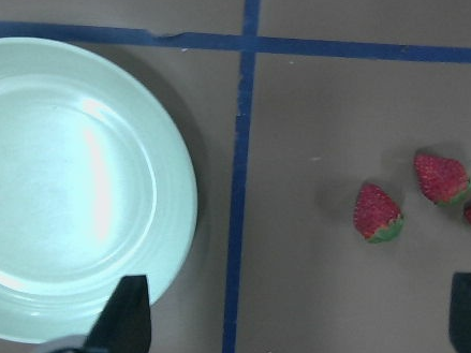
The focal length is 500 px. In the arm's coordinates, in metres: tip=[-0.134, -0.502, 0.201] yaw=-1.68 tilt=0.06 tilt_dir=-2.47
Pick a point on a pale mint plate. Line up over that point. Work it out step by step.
Pale mint plate: pixel (53, 175)
Going straight down, the gripper lands at: (275, 155)
Error right in the picture ~ -0.143 m
Error up in the picture ~ -0.007 m
Picture right, in the arm's axes = (cos(yaw), sin(yaw)) = (cos(-1.68), sin(-1.68)) = (-0.109, -0.994)
Picture up, in the arm's axes = (-sin(yaw), cos(yaw)) = (0.994, -0.109)
Move = error right * picture right + error up * picture up = -0.143 * (-0.109, -0.994) + (-0.007) * (0.994, -0.109) = (0.009, 0.143) m
Target = tip + move = (-0.134, -0.502) + (0.009, 0.143) = (-0.125, -0.359) m
Length of the move = sqrt(0.009**2 + 0.143**2) = 0.143 m
Lined up already (within 0.02 m)? 0.143 >= 0.02, so no
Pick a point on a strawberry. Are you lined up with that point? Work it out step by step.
Strawberry: pixel (379, 219)
Going straight down, the gripper lands at: (275, 155)
Error right in the picture ~ 0.066 m
Error up in the picture ~ -0.040 m
Picture right, in the arm's axes = (cos(yaw), sin(yaw)) = (cos(-1.68), sin(-1.68)) = (-0.109, -0.994)
Picture up, in the arm's axes = (-sin(yaw), cos(yaw)) = (0.994, -0.109)
Move = error right * picture right + error up * picture up = 0.066 * (-0.109, -0.994) + (-0.040) * (0.994, -0.109) = (-0.047, -0.061) m
Target = tip + move = (-0.134, -0.502) + (-0.047, -0.061) = (-0.181, -0.563) m
Length of the move = sqrt((-0.047)**2 + (-0.061)**2) = 0.077 m
Lined up (within 0.02 m)? 0.077 >= 0.02, so no
